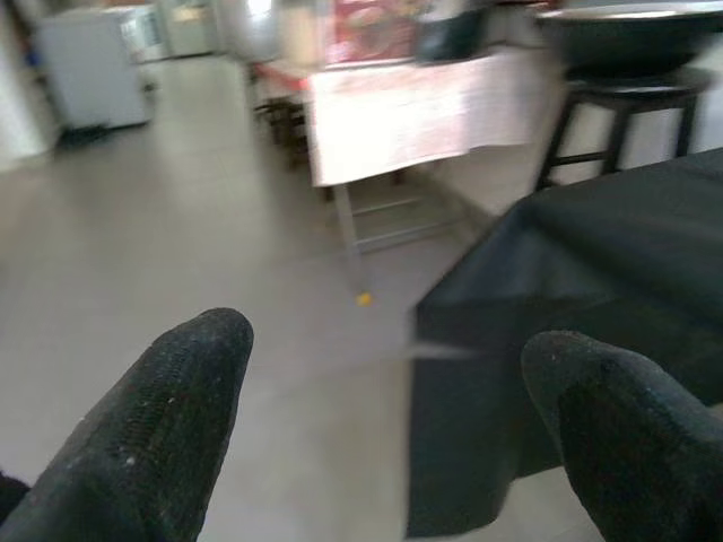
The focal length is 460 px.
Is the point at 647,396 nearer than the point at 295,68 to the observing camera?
Yes

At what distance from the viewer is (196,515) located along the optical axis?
0.070 m

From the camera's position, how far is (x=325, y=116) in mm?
896

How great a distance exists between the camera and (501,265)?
376 mm

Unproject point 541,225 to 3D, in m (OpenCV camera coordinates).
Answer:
(0.136, -0.035, 0.354)

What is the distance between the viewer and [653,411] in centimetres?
6.6

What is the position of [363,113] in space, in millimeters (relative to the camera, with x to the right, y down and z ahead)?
(-5, -314, 917)

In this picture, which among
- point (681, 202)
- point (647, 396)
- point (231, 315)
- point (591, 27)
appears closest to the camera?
point (647, 396)

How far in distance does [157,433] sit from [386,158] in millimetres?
964

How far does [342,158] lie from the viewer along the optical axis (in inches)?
37.55

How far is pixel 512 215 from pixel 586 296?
0.088 meters

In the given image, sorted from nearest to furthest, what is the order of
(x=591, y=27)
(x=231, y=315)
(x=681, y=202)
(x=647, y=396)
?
(x=647, y=396), (x=231, y=315), (x=681, y=202), (x=591, y=27)

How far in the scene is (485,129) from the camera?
1023 mm

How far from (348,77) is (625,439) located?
89.7cm

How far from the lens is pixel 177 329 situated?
8.6cm

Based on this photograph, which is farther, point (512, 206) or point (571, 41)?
point (571, 41)

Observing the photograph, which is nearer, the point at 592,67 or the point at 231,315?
the point at 231,315

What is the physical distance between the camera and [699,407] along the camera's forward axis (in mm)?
65

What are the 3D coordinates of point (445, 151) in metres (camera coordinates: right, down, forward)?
(0.178, -0.265, 1.022)

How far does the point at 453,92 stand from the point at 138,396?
0.992 meters

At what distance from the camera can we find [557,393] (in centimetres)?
8.7

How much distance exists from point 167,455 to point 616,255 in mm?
313

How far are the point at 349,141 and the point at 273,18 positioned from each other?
1.025 ft
